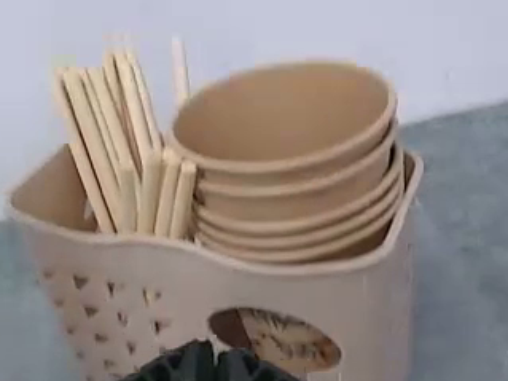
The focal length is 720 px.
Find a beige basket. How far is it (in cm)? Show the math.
Pixel: (132, 295)
Edges: (46, 292), (409, 306)
Span in the image = √((409 - 46)² + (306 - 292)²) = 363 px
Actual span ≈ 14.1 cm
Distance from the camera = focal length · actual span / span in the image = 720 · 14.1 / 363 = 28.0 cm
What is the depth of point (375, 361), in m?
0.25
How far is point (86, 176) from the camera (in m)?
0.28
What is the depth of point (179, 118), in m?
0.24
